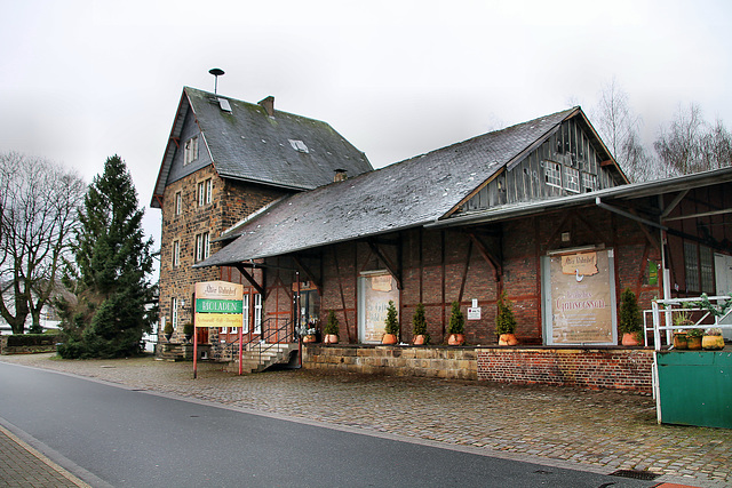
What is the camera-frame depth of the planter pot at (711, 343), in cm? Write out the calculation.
Edge pixels: (701, 343), (724, 343)
True size parallel to the image plane ≈ 30.0 cm
Size in pixels = 724 - 701 = 23 px
Focal length ≈ 600 px
Depth = focal length * true size / size in pixels = 600 * 30.0 / 23 = 782.6 cm
